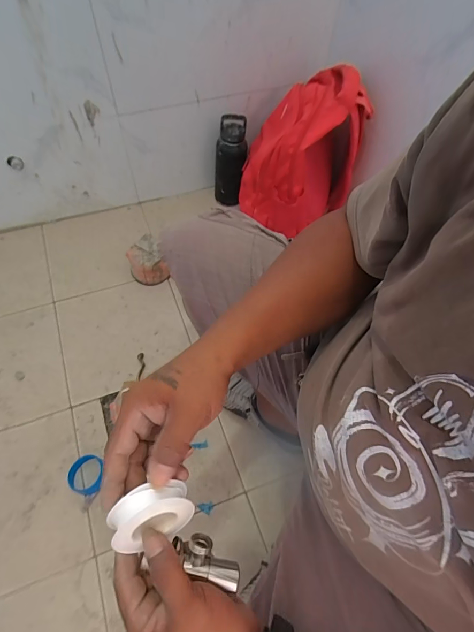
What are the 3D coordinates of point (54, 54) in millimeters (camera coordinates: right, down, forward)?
(-407, -582, 798)

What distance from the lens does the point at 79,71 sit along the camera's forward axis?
839 mm

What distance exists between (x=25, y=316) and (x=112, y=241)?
314 mm

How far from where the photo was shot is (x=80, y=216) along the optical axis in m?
1.104

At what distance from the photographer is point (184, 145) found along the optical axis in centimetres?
108.4

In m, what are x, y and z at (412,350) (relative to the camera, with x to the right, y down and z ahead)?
(0.123, 0.024, 0.249)

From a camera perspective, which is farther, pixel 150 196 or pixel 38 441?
pixel 150 196

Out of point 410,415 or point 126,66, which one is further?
point 126,66

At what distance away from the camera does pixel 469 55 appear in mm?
677

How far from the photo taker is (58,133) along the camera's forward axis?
905 millimetres

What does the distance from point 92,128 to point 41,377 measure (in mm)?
654

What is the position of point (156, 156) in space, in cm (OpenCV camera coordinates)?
(-24.6, -48.6, 108.7)

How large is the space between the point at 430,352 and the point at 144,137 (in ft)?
3.382

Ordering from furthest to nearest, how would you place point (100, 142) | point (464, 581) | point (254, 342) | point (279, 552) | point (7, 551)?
point (100, 142)
point (7, 551)
point (279, 552)
point (254, 342)
point (464, 581)

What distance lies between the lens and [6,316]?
913mm

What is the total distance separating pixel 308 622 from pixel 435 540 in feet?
0.533

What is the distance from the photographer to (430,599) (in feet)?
0.821

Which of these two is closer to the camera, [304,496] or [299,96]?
[304,496]

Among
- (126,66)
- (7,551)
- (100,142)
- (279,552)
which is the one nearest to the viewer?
(279,552)

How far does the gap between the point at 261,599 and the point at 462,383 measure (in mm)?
310

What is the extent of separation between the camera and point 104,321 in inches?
36.09

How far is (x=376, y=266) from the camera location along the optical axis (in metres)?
0.310

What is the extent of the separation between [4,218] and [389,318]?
3.753ft
